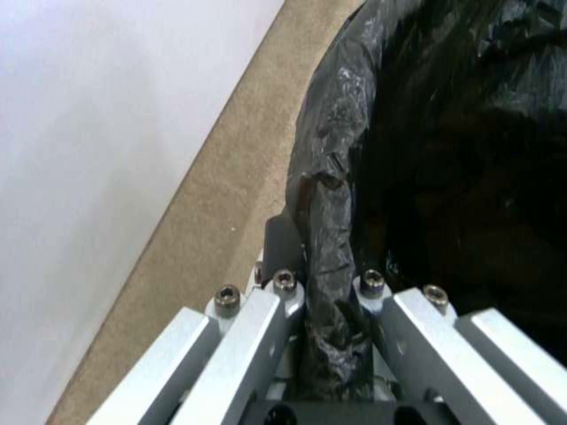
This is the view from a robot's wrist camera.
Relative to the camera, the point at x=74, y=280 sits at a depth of 37.3 cm.
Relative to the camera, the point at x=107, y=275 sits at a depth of 43.1 cm.
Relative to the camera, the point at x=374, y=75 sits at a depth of 12.3 cm.
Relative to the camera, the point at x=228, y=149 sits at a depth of 60.1 cm.
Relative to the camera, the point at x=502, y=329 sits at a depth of 7.3 cm.
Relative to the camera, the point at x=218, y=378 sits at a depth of 6.7 cm.
